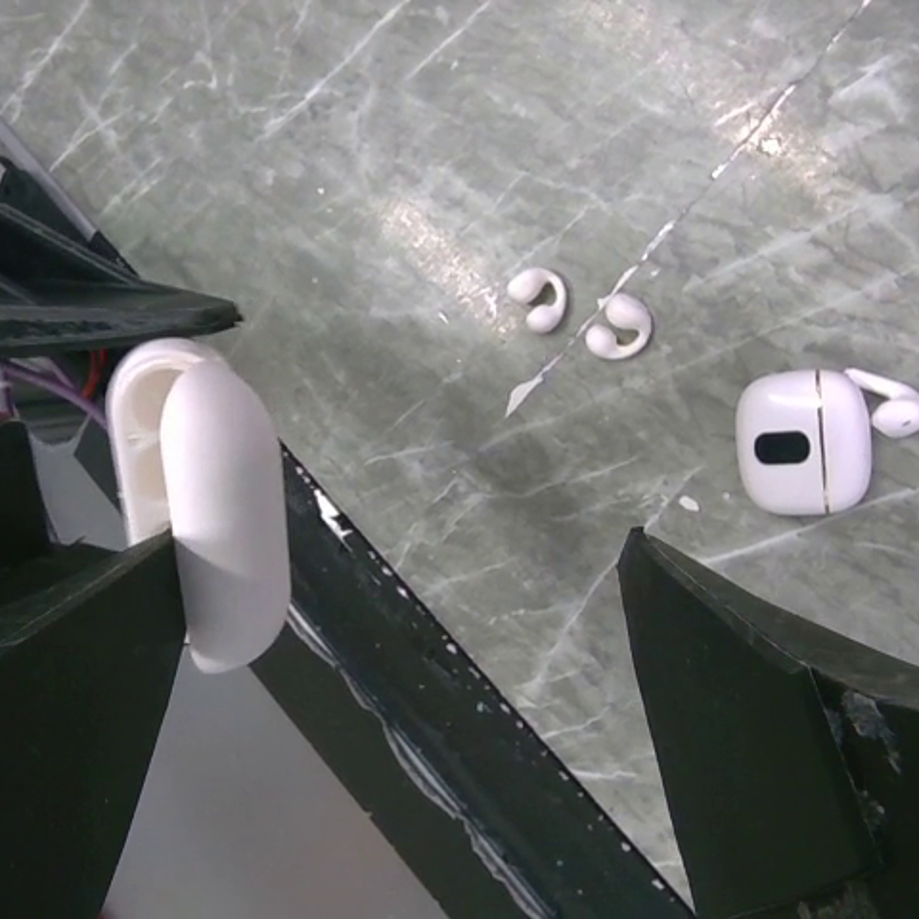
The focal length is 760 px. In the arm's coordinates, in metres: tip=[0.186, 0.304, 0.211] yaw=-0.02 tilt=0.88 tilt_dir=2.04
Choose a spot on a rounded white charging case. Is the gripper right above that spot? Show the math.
Rounded white charging case: pixel (194, 439)
Going straight down, the gripper lands at: (653, 446)
Gap right in the picture ≈ -0.028 m
Gap up in the picture ≈ 0.022 m
Picture right, in the arm's axes = (cos(yaw), sin(yaw)) = (cos(-0.02), sin(-0.02)) = (1.000, -0.020)
Picture up, in the arm's axes = (-sin(yaw), cos(yaw)) = (0.020, 1.000)
Move = gap right × picture right + gap up × picture up = -0.028 × (1.000, -0.020) + 0.022 × (0.020, 1.000) = (-0.028, 0.023) m
Goal = tip + move = (0.186, 0.304) + (-0.028, 0.023) = (0.158, 0.327) m
Length of the move = √((-0.028)² + 0.023²) = 0.036 m
Lined up (within 0.02 m)? 0.036 ≥ 0.02, so no
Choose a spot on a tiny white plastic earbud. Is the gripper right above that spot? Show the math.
Tiny white plastic earbud: pixel (529, 282)
Going straight down, the gripper lands at: (653, 446)
Gap right in the picture ≈ -0.051 m
Gap up in the picture ≈ 0.069 m
Picture right, in the arm's axes = (cos(yaw), sin(yaw)) = (cos(-0.02), sin(-0.02)) = (1.000, -0.020)
Picture up, in the arm's axes = (-sin(yaw), cos(yaw)) = (0.020, 1.000)
Move = gap right × picture right + gap up × picture up = -0.051 × (1.000, -0.020) + 0.069 × (0.020, 1.000) = (-0.050, 0.070) m
Goal = tip + move = (0.186, 0.304) + (-0.050, 0.070) = (0.136, 0.374) m
Length of the move = √((-0.050)² + 0.070²) = 0.086 m
Lined up (within 0.02 m)? 0.086 ≥ 0.02, so no
